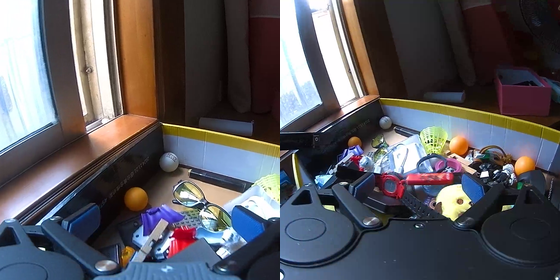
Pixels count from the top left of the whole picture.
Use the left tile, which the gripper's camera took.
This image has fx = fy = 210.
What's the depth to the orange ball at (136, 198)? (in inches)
The orange ball at (136, 198) sits about 13.1 in away.
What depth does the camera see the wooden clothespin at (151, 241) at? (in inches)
Its depth is about 10.0 in.
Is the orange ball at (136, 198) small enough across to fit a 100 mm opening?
yes
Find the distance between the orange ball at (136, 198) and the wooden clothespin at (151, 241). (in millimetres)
Close to 93 mm.
